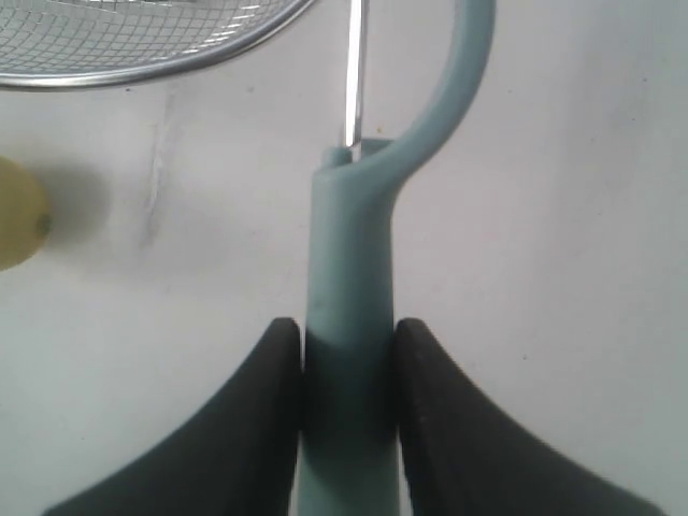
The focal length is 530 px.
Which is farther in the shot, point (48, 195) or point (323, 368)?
point (48, 195)

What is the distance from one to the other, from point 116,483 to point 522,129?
231 mm

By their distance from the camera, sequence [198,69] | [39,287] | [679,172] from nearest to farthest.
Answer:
[198,69], [679,172], [39,287]

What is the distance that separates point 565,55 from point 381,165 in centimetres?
17.7

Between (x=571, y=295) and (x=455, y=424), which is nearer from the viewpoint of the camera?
(x=455, y=424)

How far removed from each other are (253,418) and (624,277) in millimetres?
232

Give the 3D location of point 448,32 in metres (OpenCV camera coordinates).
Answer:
(0.049, -0.093, 0.246)

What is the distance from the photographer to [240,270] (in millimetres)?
270

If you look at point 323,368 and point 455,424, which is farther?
point 323,368

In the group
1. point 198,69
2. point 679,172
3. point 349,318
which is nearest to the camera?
point 349,318

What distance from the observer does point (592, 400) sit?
10.59 inches

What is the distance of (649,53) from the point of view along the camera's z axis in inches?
9.50

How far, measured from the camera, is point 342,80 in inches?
9.95

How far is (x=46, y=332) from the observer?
0.922 feet

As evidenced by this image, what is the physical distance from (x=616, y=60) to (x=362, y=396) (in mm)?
215

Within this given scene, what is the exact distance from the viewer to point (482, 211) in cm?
25.8

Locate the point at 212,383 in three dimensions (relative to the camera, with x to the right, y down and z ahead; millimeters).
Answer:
(-69, 79, 280)

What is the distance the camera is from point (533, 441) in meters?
0.07

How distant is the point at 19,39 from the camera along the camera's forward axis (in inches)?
10.06

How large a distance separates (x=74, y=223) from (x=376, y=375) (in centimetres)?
22.2

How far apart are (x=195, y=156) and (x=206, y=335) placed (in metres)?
0.09

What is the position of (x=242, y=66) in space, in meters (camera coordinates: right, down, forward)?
(-0.048, -0.080, 0.254)

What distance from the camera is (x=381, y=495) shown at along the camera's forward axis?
10.2 centimetres
